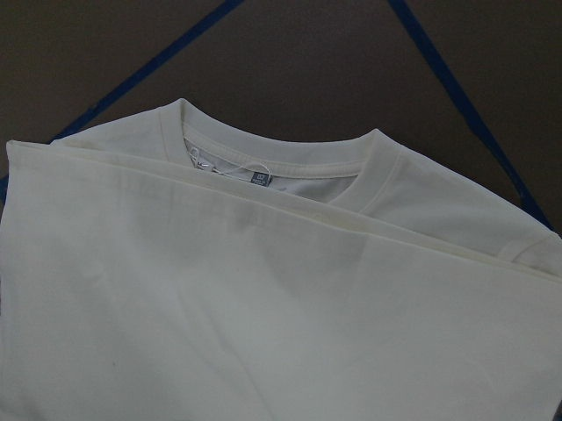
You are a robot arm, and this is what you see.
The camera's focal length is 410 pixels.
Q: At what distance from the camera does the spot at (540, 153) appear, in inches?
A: about 11.0 inches
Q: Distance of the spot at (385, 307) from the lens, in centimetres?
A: about 30.8 centimetres
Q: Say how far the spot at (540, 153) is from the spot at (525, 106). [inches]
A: about 1.4 inches
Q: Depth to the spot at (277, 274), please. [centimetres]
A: about 32.9 centimetres
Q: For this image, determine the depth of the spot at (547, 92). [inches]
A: about 11.0 inches
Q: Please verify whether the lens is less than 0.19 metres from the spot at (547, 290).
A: no
